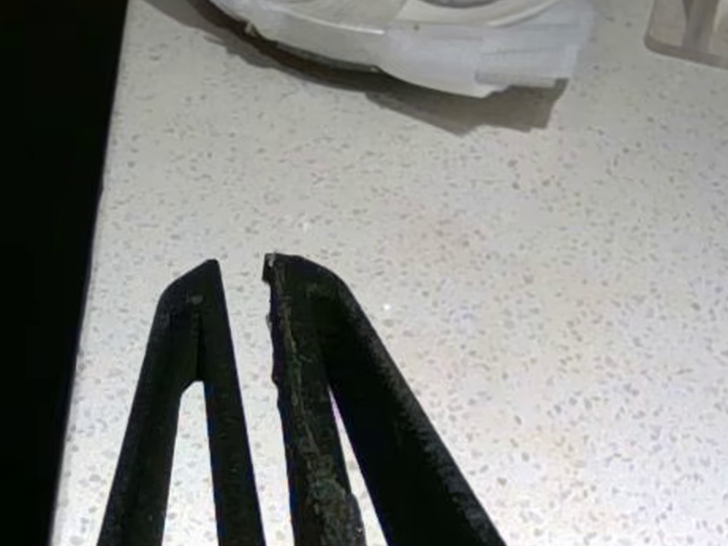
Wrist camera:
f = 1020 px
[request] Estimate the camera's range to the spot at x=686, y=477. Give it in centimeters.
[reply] 38.2 centimeters
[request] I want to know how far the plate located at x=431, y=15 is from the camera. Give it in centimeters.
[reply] 50.3 centimeters
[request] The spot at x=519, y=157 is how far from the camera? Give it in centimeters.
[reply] 48.5 centimeters
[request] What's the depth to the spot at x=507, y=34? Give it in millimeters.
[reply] 473 millimeters
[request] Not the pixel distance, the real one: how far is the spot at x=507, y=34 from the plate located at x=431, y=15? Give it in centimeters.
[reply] 4.6 centimeters
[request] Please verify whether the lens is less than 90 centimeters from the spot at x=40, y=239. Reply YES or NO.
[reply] YES
